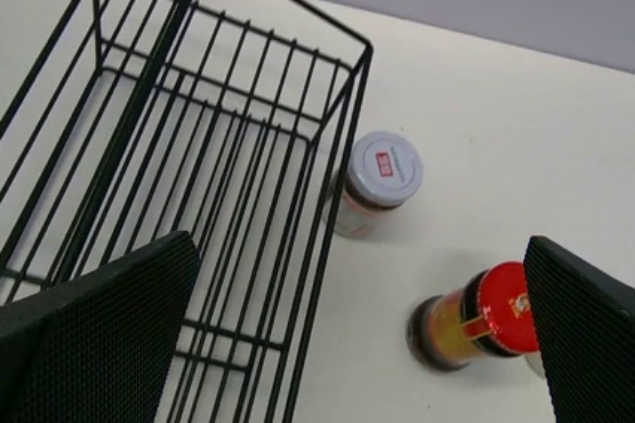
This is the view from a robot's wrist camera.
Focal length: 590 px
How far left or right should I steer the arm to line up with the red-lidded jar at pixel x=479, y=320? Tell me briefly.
Maybe 2.9 inches to the right.
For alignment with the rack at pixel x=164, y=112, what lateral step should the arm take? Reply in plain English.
7.2 inches to the left to line up with the rack at pixel x=164, y=112.
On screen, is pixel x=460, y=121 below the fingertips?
No.
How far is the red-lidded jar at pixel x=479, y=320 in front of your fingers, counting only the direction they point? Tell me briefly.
Close to 3.9 inches.
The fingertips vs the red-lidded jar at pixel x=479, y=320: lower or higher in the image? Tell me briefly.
In the image, the fingertips appear higher than the red-lidded jar at pixel x=479, y=320.
